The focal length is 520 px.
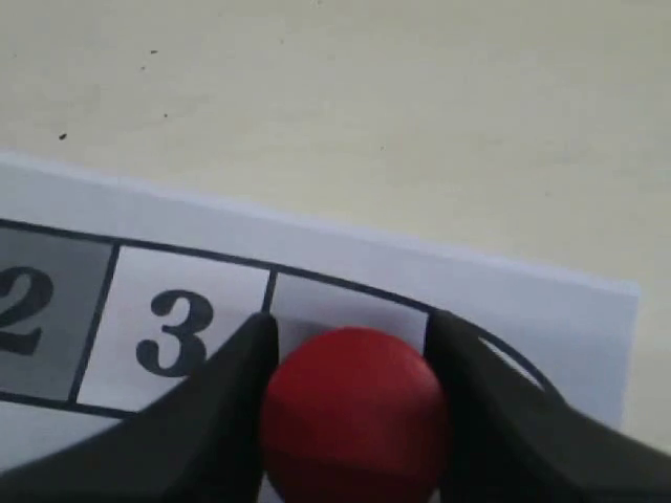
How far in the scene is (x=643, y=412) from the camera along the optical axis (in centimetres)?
14.1

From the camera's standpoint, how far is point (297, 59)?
16.0 cm

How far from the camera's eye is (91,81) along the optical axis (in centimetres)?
15.8

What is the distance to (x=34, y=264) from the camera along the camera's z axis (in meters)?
0.15

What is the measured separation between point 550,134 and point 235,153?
0.10 m

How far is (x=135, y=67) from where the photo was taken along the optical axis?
0.523ft

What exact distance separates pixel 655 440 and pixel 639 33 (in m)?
0.12

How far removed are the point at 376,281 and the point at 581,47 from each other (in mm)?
98

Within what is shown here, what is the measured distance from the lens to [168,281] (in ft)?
0.48

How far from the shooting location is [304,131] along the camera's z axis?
0.16 meters

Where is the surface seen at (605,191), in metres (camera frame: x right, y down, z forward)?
(0.080, -0.012, 0.153)

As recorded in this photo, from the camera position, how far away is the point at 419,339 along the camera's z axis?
0.472 ft

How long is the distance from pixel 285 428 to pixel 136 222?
0.275 ft

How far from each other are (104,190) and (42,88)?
0.125 feet

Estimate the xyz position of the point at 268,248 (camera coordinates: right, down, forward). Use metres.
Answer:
(-0.019, 0.005, 0.149)

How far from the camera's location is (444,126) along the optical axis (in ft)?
0.51

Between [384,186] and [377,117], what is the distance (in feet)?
0.07

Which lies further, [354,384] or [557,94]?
[557,94]

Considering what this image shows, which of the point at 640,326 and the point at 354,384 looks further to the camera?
the point at 640,326

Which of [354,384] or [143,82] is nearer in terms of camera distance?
[354,384]

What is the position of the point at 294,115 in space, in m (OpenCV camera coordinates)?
(-0.012, -0.035, 0.157)
